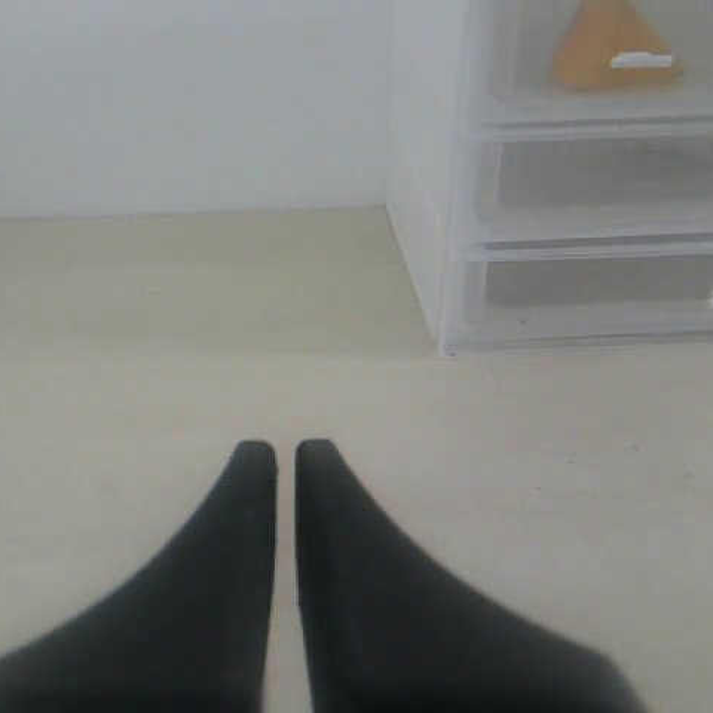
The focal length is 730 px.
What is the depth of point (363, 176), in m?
0.662
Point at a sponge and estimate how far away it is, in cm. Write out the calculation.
Position in the image: (602, 40)
Edges: (559, 46), (663, 46)
Apparent size = 663 - 559 = 104 px
Actual size ≈ 5.4 cm
Depth = focal length * actual size / apparent size = 730 * 5.4 / 104 = 37.9 cm
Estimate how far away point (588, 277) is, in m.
0.454
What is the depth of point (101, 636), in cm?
6.1
